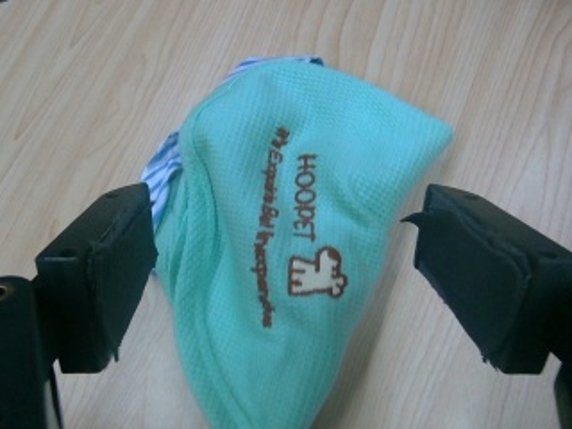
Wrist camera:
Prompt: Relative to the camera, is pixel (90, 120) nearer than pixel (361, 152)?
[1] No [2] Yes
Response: [1]

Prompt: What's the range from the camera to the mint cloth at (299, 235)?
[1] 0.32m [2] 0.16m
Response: [2]

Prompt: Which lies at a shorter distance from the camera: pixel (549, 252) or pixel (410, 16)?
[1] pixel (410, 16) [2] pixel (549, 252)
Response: [2]

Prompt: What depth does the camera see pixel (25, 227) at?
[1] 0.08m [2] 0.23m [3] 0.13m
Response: [2]

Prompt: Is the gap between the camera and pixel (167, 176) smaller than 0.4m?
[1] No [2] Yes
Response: [2]

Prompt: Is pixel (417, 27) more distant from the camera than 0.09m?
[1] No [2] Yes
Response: [2]

